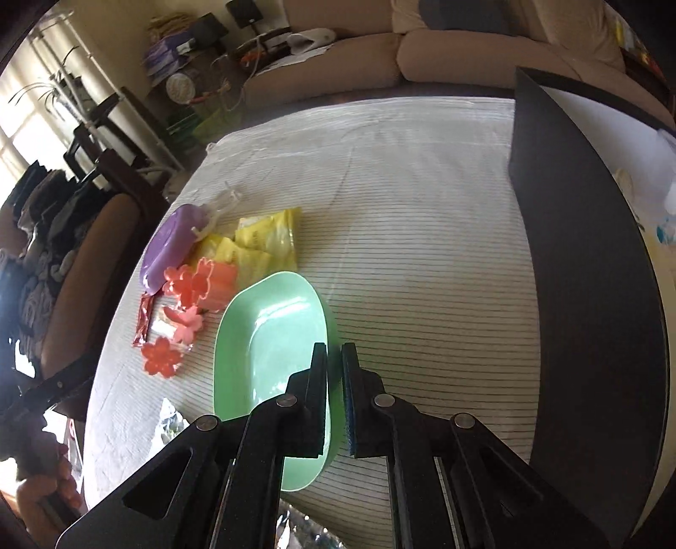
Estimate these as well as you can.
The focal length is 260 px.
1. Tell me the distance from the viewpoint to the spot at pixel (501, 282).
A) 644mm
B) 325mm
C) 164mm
C) 164mm
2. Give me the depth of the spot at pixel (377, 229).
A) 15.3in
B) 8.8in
B) 8.8in
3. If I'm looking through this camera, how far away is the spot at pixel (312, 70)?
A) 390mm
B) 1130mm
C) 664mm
C) 664mm
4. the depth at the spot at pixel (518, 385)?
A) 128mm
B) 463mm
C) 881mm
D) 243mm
A) 128mm
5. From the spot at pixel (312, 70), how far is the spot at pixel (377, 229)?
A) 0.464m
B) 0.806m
B) 0.806m
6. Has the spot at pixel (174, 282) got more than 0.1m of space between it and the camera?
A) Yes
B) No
A) Yes
